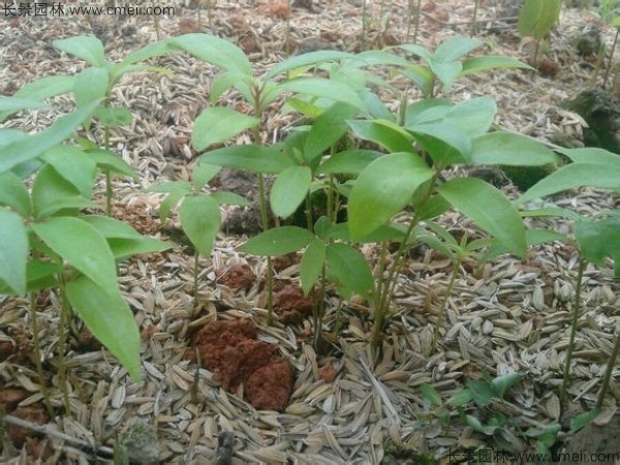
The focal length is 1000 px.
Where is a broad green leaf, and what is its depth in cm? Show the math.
Location: (107, 321)
Edge pixels: (76, 279), (140, 379)
Apparent size = sqrt((140 - 76)^2 + (379 - 279)^2) = 119 px
Physical size: about 4.7 cm
Depth = focal length * physical size / apparent size = 1000 * 4.7 / 119 = 39.5 cm
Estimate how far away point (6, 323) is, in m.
0.511
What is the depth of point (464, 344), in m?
0.527
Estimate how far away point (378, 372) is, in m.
0.512
